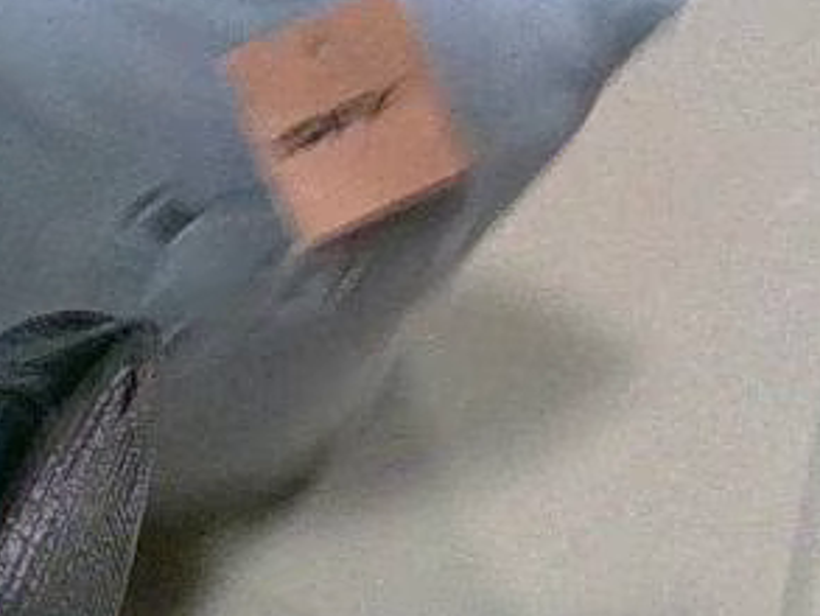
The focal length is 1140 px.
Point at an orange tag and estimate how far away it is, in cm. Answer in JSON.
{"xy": [348, 124], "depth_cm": 26.9}
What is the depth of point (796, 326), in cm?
64.0
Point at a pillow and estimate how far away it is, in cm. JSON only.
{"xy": [18, 152], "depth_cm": 28.3}
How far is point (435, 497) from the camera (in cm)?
60.0
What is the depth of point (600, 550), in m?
0.585
